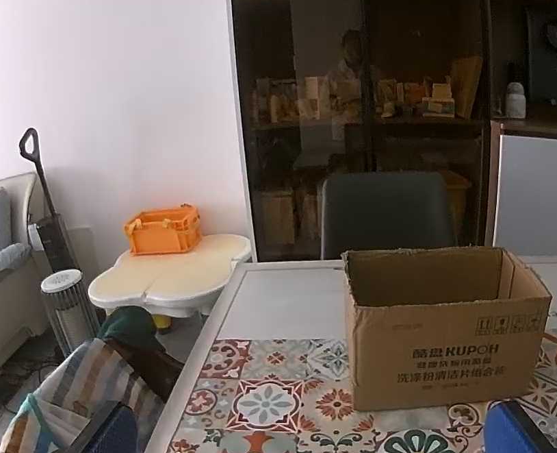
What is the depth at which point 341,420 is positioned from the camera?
460 millimetres

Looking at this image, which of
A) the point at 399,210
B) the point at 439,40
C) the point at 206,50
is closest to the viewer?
the point at 399,210

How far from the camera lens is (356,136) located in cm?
141.4

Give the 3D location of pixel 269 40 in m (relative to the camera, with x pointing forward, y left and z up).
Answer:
(1.327, 0.037, 0.629)

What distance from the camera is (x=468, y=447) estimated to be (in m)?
0.39

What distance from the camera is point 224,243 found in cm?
177.6

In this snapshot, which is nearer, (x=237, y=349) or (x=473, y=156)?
(x=237, y=349)

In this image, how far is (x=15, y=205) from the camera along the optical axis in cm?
187.1

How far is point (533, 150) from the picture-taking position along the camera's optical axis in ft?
3.78

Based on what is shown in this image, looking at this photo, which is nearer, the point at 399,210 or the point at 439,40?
the point at 399,210

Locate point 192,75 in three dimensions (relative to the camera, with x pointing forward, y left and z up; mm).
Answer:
(1719, 375, 660)

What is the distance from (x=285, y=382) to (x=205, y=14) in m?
1.60

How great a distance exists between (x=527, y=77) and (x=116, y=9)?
5.877 feet

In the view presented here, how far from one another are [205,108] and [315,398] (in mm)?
1493

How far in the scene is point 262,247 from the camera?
1567 millimetres

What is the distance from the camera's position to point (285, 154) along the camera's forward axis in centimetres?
148.7

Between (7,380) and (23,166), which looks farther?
(23,166)

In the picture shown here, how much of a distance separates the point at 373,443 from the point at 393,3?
53.45 inches

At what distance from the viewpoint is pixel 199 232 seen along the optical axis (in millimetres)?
1822

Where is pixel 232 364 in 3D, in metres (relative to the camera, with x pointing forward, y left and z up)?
(0.591, 0.070, -0.200)

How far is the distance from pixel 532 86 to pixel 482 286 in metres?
1.30

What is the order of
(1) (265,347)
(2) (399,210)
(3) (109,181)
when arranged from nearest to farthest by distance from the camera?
(1) (265,347) → (2) (399,210) → (3) (109,181)

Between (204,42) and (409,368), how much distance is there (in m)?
1.63
